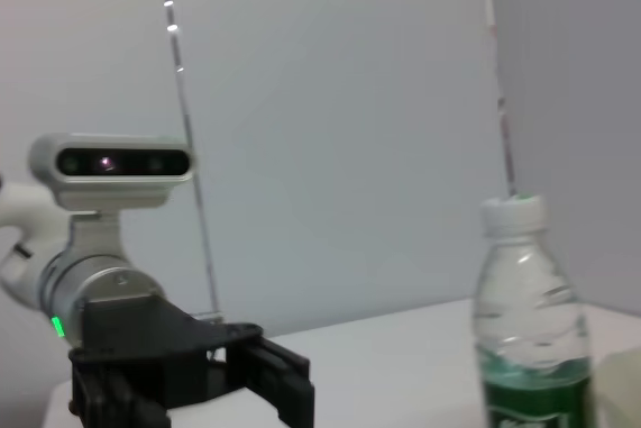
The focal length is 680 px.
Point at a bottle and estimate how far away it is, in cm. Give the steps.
Location: (530, 324)
Edges: (476, 336), (585, 322)
Span in pixels = √((585 − 476)² + (336 − 322)²) = 110 px
Physical span ≈ 5.7 cm
Distance from the camera = focal length × physical span / span in pixels = 680 × 5.7 / 110 = 35.2 cm
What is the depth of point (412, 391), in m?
0.588
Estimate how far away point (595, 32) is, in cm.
71.5
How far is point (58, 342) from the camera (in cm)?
77.2
